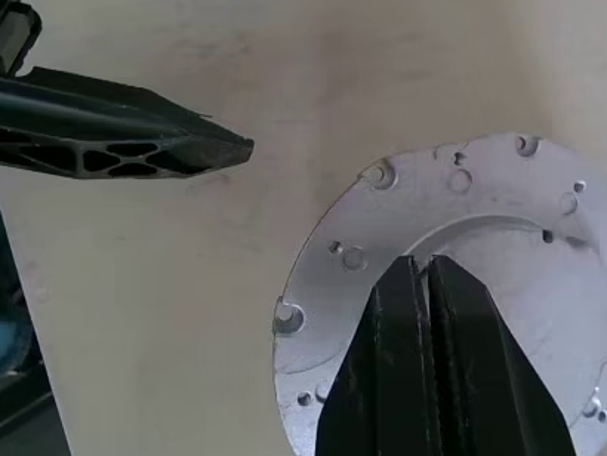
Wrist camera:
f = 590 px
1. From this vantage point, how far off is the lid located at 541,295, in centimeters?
Around 11.7cm.
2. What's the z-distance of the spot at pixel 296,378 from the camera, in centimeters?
About 11.2cm from the camera.
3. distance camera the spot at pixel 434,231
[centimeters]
It's 11.5cm away.
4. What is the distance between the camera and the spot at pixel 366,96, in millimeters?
Depth: 255mm.
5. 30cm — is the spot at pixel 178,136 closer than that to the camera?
Yes
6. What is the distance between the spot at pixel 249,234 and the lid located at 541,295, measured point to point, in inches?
I'd say 5.3in.
